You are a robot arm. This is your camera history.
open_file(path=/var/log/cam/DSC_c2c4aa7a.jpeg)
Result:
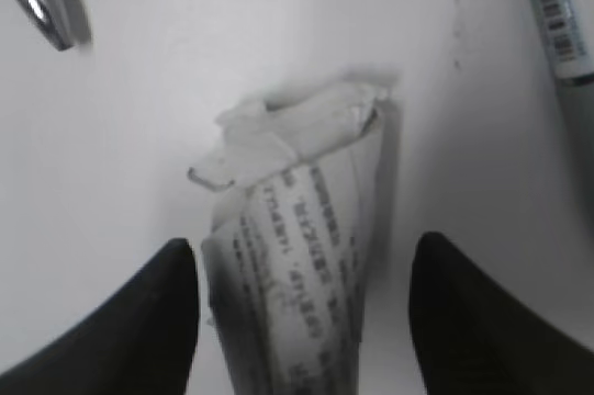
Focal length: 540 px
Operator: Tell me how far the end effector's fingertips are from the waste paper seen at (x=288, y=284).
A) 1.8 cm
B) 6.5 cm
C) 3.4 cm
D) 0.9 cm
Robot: C) 3.4 cm
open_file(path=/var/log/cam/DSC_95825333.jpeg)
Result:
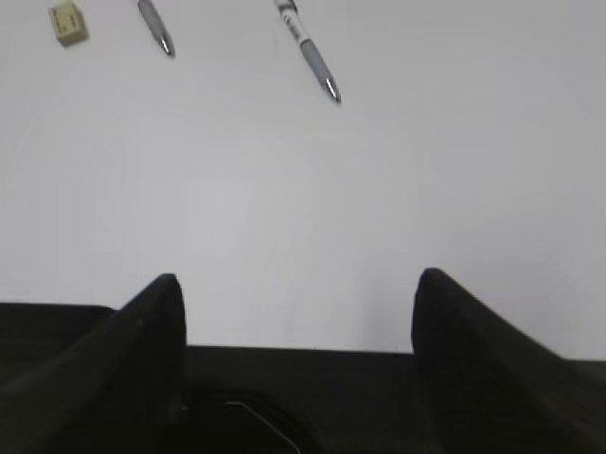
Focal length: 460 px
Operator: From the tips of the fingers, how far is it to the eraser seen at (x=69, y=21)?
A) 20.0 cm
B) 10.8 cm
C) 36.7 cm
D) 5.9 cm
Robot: C) 36.7 cm
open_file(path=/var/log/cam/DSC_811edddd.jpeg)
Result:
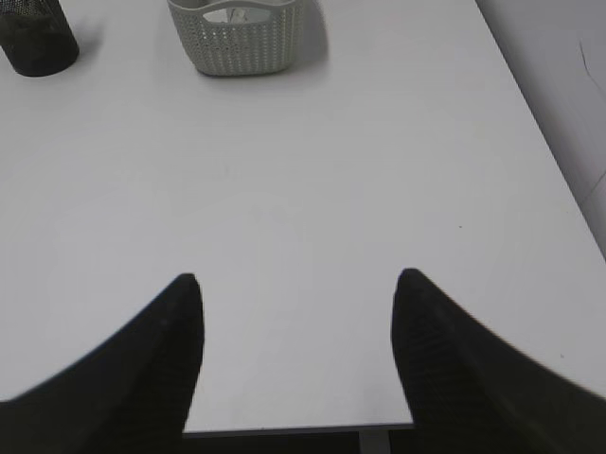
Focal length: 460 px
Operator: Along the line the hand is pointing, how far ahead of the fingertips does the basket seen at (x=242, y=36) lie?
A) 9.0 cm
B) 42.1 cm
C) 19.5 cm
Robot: B) 42.1 cm
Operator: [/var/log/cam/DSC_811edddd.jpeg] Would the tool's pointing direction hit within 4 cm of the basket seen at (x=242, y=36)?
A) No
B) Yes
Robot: A) No
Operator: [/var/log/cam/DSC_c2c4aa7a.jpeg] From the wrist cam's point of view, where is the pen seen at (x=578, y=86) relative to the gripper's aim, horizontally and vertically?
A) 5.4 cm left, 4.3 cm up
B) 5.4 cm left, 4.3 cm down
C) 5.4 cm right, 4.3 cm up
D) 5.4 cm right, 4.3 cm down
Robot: C) 5.4 cm right, 4.3 cm up
